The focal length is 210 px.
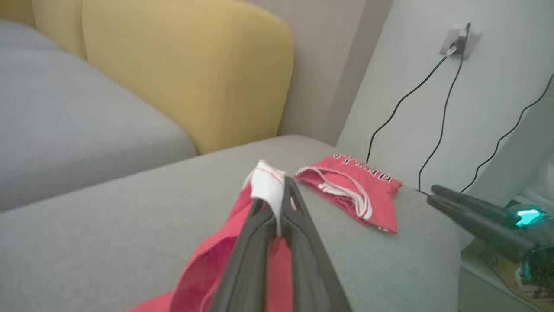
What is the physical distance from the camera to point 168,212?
281 mm

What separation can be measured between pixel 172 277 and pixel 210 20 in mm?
583

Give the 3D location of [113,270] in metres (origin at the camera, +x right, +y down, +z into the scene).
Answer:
(-0.163, 0.104, 0.202)

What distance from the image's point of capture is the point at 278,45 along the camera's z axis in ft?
2.00

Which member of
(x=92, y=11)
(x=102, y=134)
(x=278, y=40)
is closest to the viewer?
(x=102, y=134)

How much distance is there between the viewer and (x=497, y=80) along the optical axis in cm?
60.4

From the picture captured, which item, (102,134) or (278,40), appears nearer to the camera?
(102,134)

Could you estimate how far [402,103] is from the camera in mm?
777

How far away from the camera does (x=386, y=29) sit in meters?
0.74

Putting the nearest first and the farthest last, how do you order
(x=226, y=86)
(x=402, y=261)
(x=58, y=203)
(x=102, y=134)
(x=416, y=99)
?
(x=58, y=203), (x=402, y=261), (x=102, y=134), (x=226, y=86), (x=416, y=99)

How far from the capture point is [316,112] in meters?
0.76

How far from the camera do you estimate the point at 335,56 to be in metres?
0.67

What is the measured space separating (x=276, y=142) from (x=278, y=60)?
253 millimetres

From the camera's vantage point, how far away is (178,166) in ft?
1.27

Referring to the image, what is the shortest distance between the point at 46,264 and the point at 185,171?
21.2cm

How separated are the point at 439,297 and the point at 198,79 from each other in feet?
2.24

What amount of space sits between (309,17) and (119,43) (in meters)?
0.74

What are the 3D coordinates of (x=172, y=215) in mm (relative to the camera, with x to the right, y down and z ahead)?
(-139, 66, 276)

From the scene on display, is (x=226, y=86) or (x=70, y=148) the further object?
(x=226, y=86)

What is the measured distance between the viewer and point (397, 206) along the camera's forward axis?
446 millimetres

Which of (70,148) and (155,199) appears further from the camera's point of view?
(70,148)

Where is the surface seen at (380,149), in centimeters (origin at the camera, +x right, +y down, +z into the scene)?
(42.7, -6.8, 87.2)

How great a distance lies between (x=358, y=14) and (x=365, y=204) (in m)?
0.55
